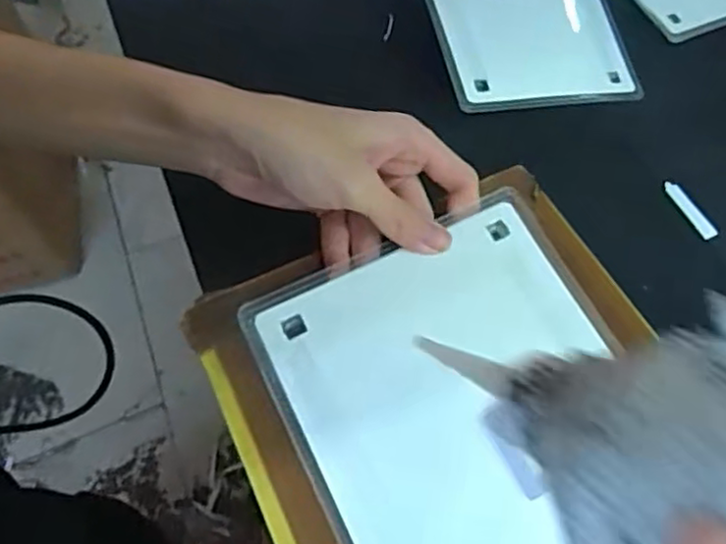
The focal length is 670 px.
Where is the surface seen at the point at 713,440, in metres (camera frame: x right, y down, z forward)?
(0.073, 0.035, 0.134)

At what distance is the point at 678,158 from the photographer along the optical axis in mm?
439

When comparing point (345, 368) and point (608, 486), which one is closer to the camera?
point (608, 486)

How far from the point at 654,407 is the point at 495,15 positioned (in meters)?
0.390

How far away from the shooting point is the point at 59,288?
1.321 meters

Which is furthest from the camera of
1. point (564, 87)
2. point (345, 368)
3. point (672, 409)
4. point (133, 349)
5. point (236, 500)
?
point (133, 349)

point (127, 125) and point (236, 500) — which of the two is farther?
point (236, 500)

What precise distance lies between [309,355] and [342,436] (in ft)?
0.131

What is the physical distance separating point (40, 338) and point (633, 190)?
3.771 feet

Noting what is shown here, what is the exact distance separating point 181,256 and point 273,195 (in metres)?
0.944

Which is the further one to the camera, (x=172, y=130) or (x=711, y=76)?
(x=711, y=76)

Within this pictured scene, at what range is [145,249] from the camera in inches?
50.66

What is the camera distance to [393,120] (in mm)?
334

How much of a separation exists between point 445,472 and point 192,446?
891 mm

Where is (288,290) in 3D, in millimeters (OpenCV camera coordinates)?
(-34, 8, 337)

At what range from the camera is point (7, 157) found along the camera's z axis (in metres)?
1.088

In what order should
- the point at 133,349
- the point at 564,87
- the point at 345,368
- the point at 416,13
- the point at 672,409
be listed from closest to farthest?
the point at 672,409 < the point at 345,368 < the point at 564,87 < the point at 416,13 < the point at 133,349

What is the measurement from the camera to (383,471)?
0.305 metres

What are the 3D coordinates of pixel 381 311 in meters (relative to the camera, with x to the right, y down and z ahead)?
(0.011, 0.019, 0.333)

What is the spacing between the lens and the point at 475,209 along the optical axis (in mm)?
351

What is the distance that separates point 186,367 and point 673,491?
43.85 inches

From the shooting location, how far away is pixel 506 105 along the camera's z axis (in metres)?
0.447

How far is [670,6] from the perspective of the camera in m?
0.468
